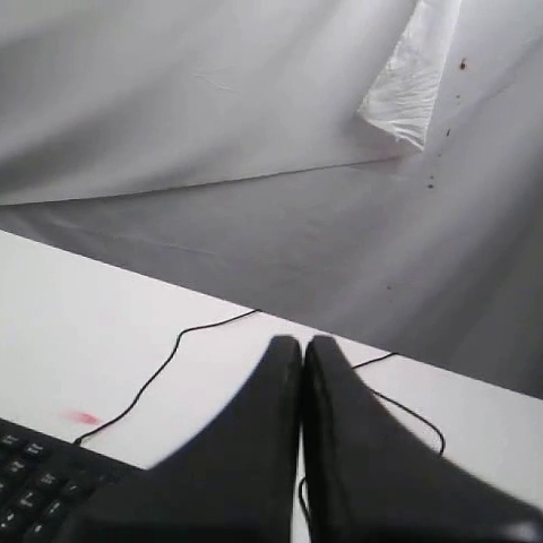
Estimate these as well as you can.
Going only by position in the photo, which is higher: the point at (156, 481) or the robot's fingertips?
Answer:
The robot's fingertips
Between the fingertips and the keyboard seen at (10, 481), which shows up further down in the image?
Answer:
The keyboard seen at (10, 481)
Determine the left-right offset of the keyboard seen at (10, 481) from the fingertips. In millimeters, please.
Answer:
183 mm left
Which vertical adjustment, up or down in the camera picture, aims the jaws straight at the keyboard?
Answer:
Down
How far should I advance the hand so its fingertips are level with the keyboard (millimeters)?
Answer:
Approximately 189 mm
